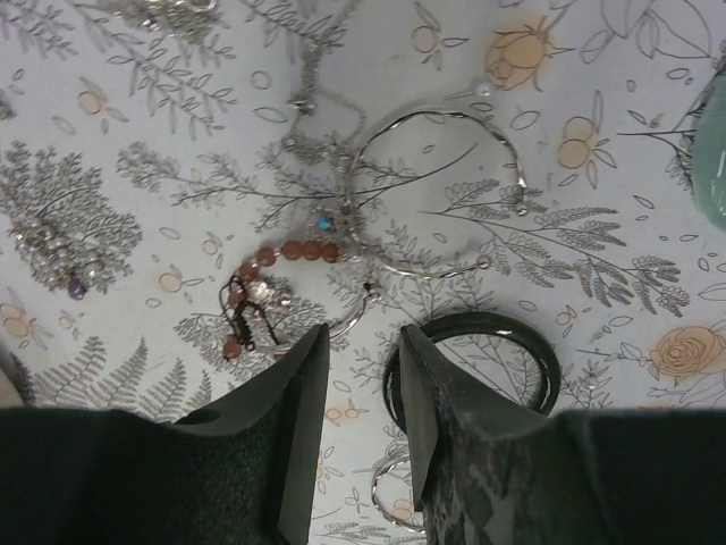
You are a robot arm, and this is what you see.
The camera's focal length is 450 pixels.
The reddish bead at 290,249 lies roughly 2in from the fingertips.
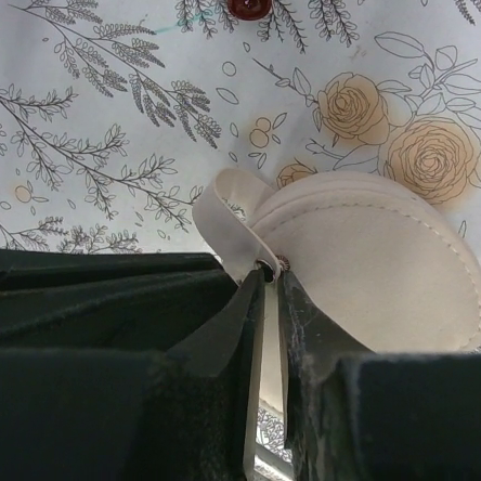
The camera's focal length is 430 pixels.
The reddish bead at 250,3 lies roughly 4in from the fingertips.
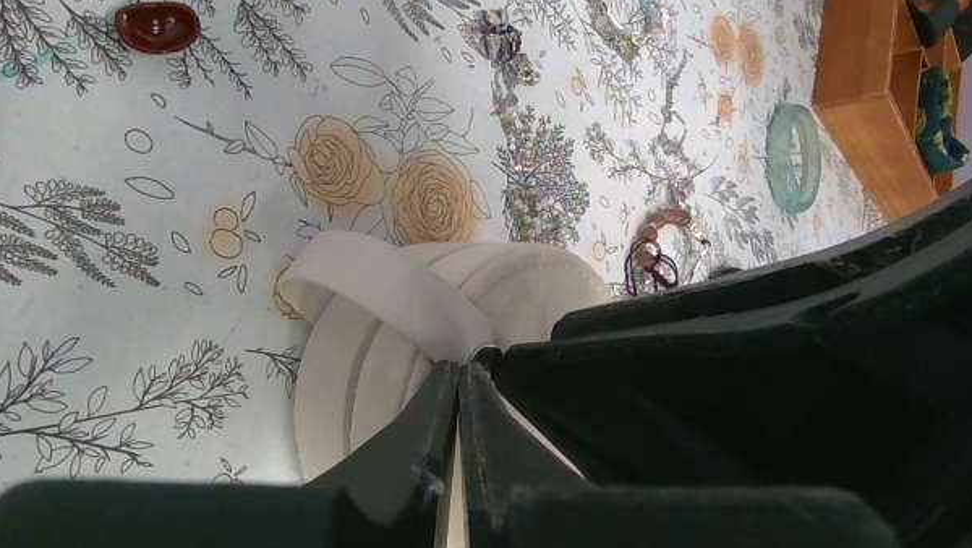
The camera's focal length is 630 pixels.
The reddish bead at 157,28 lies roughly 4in from the fingertips.
